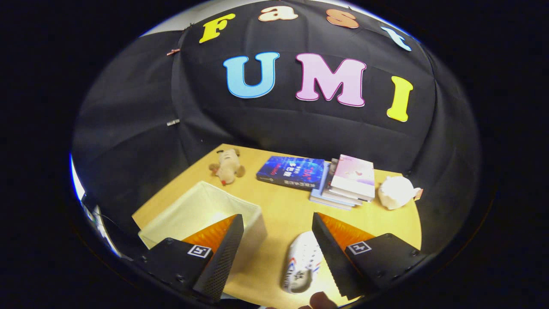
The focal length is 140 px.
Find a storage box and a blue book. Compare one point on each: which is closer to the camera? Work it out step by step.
Storage box: pixel (201, 210), depth ≈ 33.6 cm
Blue book: pixel (291, 171), depth ≈ 54.1 cm
Compare the depths: 33.6 < 54.1
Closer: storage box
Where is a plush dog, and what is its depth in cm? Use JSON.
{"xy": [227, 166], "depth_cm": 58.2}
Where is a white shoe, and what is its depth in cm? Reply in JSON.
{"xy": [302, 262], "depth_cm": 24.3}
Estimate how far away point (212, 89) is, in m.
0.726
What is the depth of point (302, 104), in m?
0.666
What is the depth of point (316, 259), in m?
0.248
